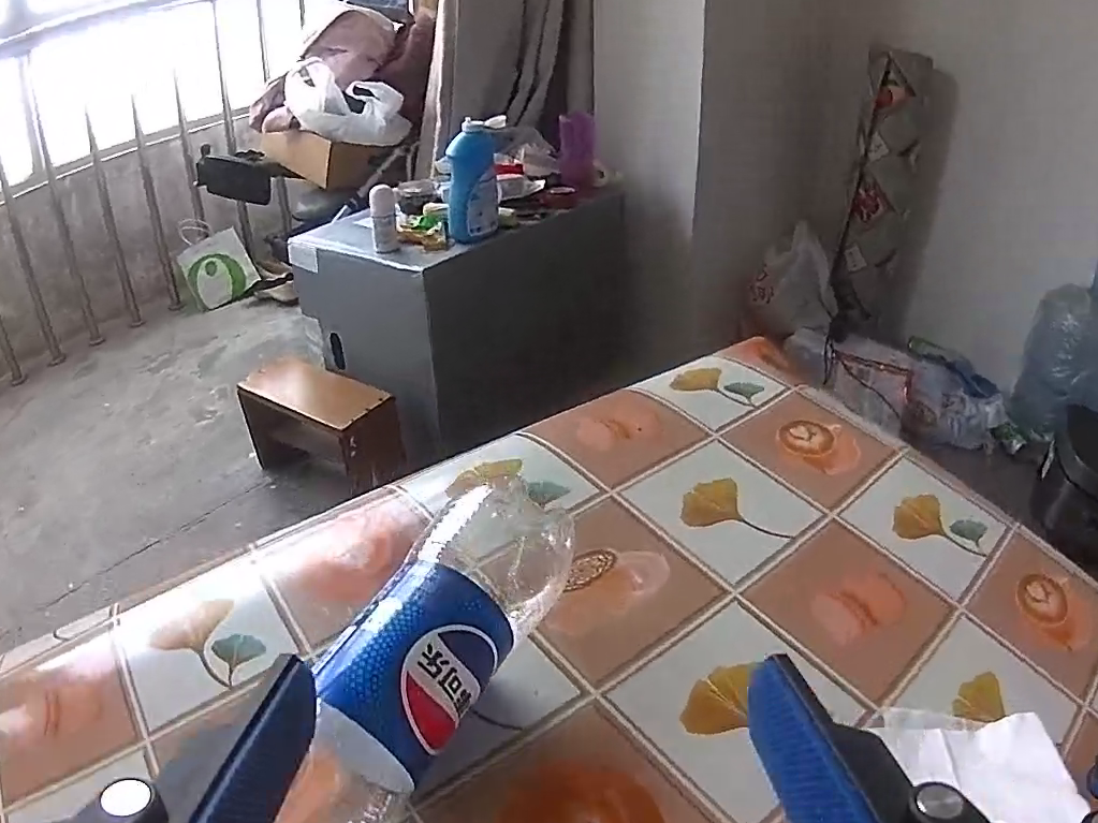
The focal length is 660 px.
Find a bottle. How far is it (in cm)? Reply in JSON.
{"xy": [395, 685], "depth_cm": 22.6}
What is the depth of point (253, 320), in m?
1.740
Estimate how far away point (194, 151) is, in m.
1.664
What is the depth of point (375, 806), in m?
0.248
